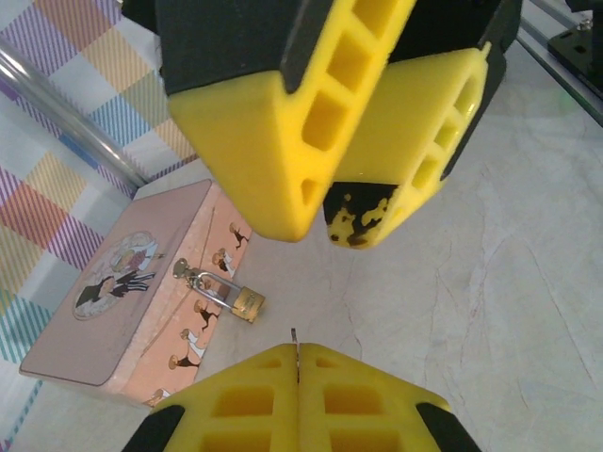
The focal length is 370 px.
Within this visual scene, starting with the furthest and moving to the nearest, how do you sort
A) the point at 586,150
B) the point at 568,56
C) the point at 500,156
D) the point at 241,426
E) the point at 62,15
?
the point at 62,15 → the point at 568,56 → the point at 500,156 → the point at 586,150 → the point at 241,426

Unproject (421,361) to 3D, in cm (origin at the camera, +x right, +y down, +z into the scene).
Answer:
(9.2, 9.8, 26.9)

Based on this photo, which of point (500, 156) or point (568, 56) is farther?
point (568, 56)

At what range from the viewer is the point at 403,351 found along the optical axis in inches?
11.01

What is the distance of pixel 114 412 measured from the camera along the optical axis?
398mm

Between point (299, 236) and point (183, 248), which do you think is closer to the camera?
point (299, 236)

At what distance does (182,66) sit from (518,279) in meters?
0.28

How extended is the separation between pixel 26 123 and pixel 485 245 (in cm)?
76.8

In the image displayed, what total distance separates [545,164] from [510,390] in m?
0.20

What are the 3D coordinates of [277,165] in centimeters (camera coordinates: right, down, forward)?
(-0.3, -1.1, 6.9)

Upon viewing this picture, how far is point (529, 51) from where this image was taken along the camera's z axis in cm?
42.3

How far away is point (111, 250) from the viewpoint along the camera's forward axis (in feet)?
1.50

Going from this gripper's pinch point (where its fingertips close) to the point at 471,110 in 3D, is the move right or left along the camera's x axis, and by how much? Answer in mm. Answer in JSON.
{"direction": "right", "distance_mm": 49}

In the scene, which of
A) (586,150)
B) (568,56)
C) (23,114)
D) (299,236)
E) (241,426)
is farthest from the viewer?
(23,114)

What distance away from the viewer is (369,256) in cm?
35.4

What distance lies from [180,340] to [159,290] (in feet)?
0.18

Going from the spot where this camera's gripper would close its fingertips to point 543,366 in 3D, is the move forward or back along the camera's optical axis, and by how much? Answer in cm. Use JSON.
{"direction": "forward", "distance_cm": 13.6}

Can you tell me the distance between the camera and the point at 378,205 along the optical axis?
10.3 cm

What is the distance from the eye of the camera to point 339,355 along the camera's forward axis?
0.08 meters

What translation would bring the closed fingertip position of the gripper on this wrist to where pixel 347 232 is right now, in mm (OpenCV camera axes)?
(14, -34, 15)

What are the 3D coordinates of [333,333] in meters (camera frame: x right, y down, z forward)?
(0.032, 0.093, 0.321)

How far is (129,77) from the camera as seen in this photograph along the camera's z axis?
0.68 metres

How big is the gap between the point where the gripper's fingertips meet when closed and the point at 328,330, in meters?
0.24

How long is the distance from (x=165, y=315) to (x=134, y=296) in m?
0.04

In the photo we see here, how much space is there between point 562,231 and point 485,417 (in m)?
0.15

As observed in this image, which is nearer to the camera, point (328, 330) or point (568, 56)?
point (328, 330)

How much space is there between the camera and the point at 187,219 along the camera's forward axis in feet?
1.31
